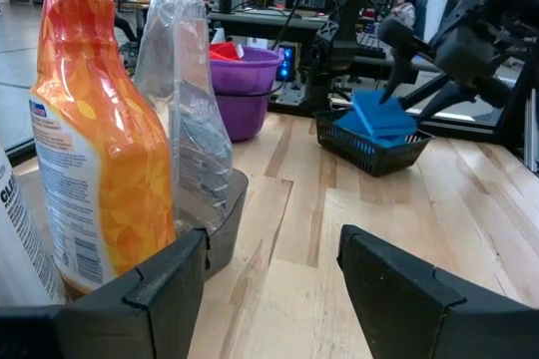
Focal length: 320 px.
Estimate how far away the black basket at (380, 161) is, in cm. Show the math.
Real size ≈ 15.7 cm
Edges: (317, 129), (416, 159)
Size in pixels = √((416 - 317)² + (159 - 129)²) = 103 px
Depth = focal length · real size / size in pixels = 320 · 15.7 / 103 = 48.8 cm
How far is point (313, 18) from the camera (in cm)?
107.5
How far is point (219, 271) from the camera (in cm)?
29.0
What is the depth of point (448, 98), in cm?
43.1
